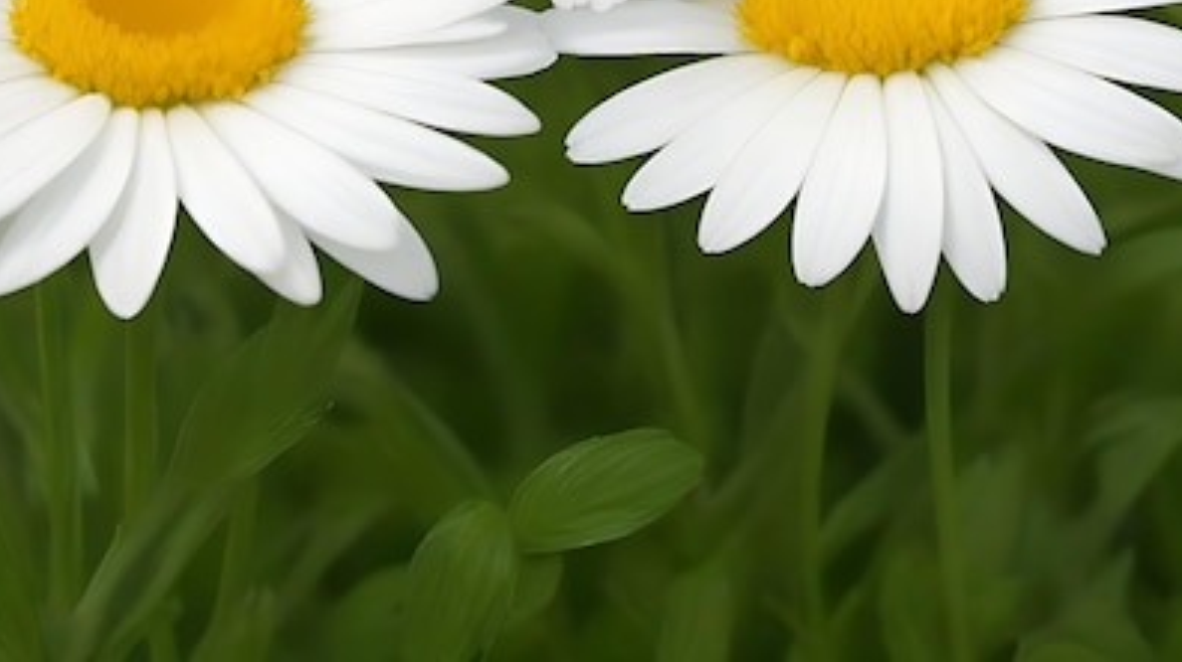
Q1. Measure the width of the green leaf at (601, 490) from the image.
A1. 0.8 cm

